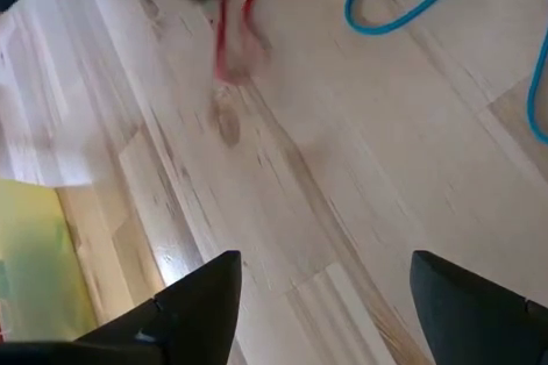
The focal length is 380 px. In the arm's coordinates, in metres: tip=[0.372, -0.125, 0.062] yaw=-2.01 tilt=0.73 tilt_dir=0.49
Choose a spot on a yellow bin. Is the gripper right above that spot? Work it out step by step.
Yellow bin: at (6, 291)
Spot straight below the gripper: (419, 256)
Gap right in the picture ≈ -0.291 m
Gap up in the picture ≈ -0.033 m
Picture right, in the arm's axes = (cos(yaw), sin(yaw)) = (cos(-2.01), sin(-2.01)) = (-0.425, -0.905)
Picture up, in the arm's axes = (-sin(yaw), cos(yaw)) = (0.905, -0.425)
Move = gap right × picture right + gap up × picture up = -0.291 × (-0.425, -0.905) + (-0.033) × (0.905, -0.425) = (0.094, 0.277) m
Goal = tip + move = (0.372, -0.125) + (0.094, 0.277) = (0.466, 0.152) m
Length of the move = √(0.094² + 0.277²) = 0.293 m
Lined up (within 0.02 m)? 0.293 ≥ 0.02, so no
